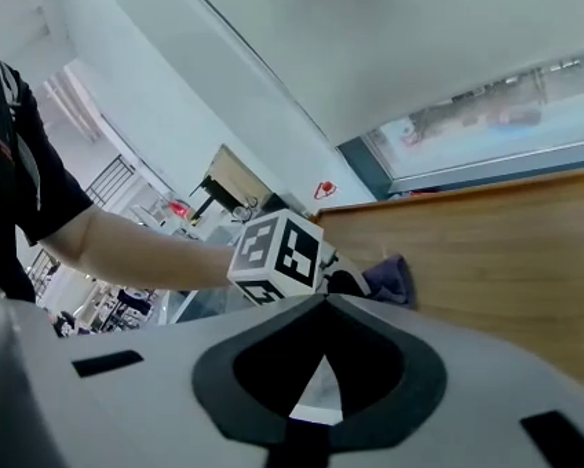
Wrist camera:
Say the depth of the spot at (409, 198). In inches, please.
Answer:
About 14.3 in.
What is the range offset of the spot at (194, 52) behind the spot at (445, 262) (inches)?
Answer:
About 7.6 in.
What depth does the camera see the spot at (289, 131) at (inches)?
Answer:
About 23.5 in.
